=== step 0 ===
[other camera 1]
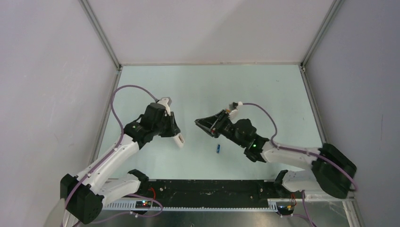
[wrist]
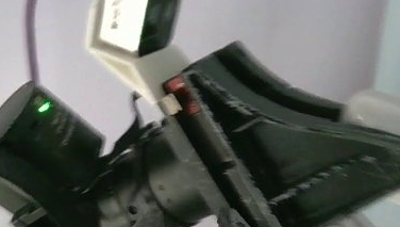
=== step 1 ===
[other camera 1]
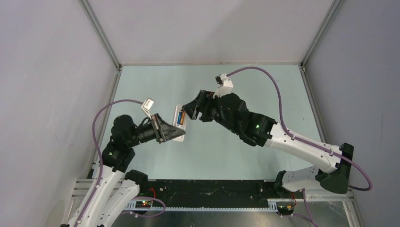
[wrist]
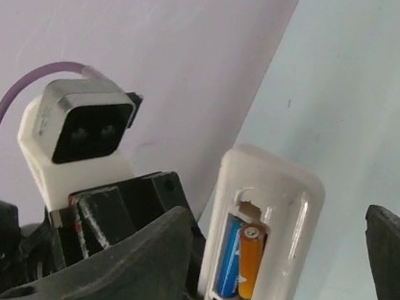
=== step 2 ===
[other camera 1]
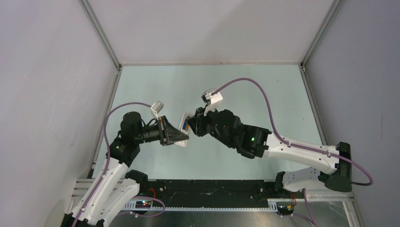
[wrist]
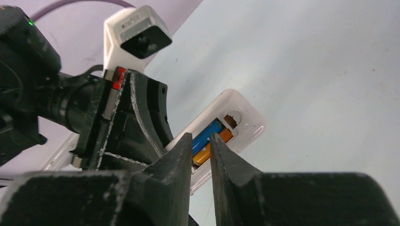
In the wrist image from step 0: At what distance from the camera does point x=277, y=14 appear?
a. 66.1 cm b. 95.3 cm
a.
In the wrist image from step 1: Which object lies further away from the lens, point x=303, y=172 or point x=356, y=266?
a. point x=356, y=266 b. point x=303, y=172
a.
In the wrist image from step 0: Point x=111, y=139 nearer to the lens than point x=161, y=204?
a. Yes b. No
b.
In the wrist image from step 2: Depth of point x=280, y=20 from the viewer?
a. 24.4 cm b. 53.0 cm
b.
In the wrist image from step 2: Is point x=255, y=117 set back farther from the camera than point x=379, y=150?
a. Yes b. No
b.
